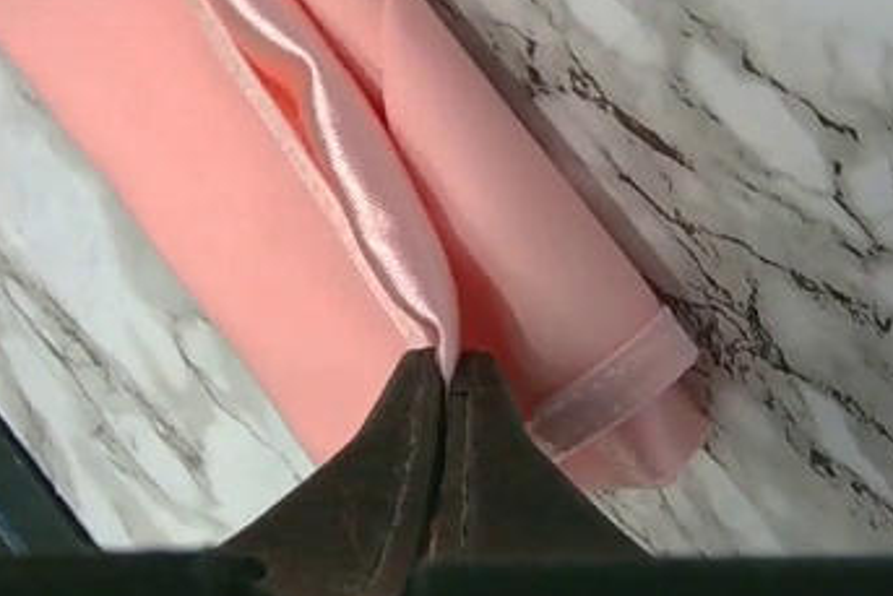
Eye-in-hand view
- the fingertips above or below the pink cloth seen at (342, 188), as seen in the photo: Below
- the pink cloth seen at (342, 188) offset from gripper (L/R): Left by 0.016 metres
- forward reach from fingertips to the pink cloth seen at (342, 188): 0.020 metres
